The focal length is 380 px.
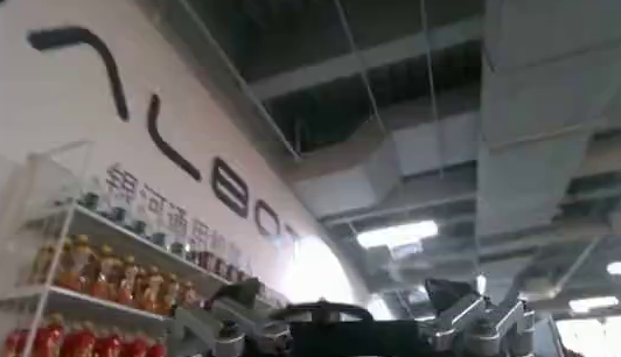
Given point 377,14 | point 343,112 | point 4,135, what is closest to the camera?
point 4,135

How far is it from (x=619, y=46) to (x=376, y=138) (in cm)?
108.4

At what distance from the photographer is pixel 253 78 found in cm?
182.0

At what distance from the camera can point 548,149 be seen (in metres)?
1.902

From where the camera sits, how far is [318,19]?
1.828 m

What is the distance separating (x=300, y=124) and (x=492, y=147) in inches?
44.25

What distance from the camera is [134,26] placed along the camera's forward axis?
116.9 cm

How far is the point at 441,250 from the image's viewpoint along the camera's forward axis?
297.8 cm

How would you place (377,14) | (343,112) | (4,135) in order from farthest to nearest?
1. (343,112)
2. (377,14)
3. (4,135)

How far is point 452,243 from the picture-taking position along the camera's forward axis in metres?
2.982

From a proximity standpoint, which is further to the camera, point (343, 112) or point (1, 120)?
point (343, 112)

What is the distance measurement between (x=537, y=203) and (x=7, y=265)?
257.1cm

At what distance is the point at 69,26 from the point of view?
916 millimetres

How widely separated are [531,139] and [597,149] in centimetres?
72.1

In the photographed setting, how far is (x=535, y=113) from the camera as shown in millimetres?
1683

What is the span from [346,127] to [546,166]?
112.4 cm

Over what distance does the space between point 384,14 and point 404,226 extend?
1513 mm

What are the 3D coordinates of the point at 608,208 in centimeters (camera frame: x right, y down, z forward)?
(212.7, 21.2, 266.9)

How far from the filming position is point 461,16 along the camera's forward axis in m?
1.573

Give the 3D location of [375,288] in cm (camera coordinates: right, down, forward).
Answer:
(53.6, 91.1, 311.0)

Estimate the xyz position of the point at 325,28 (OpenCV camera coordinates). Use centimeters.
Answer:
(6.9, -70.4, 179.2)

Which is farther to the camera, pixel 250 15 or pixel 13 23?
pixel 250 15

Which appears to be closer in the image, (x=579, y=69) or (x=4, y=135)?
(x=4, y=135)
